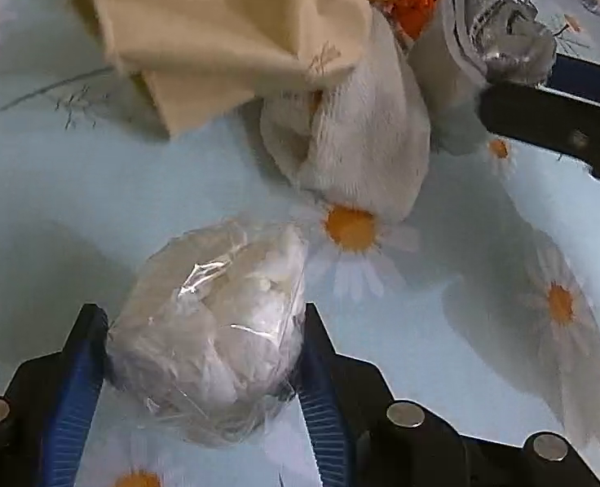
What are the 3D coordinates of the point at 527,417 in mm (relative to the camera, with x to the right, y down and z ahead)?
(111, 84, 215)

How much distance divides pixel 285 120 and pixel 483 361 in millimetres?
137

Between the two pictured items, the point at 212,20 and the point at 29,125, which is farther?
the point at 29,125

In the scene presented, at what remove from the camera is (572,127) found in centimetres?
13.8

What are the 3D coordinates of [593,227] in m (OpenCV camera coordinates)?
(0.191, -0.005, 0.284)

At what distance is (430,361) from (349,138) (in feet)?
0.32

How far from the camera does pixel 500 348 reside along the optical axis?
8.67 inches

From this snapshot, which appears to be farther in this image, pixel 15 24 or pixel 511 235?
pixel 511 235

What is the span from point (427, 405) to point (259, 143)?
5.04 inches

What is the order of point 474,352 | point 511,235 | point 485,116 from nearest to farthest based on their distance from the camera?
point 485,116 < point 474,352 < point 511,235

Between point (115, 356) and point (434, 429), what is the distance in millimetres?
65

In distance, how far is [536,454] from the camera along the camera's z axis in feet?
0.25

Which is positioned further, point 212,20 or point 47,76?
point 47,76

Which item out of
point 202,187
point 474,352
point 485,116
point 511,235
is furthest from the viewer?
point 511,235

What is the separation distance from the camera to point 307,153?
0.18 m

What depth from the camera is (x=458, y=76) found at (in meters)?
0.17

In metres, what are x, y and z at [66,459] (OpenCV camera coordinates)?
(-0.040, 0.040, 0.077)

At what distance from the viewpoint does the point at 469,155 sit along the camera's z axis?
253mm

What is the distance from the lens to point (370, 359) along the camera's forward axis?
0.626 feet

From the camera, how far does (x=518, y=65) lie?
6.82 inches

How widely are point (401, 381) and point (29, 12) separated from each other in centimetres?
22.1

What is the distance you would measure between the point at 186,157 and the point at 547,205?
0.677ft

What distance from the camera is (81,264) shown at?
6.23 inches
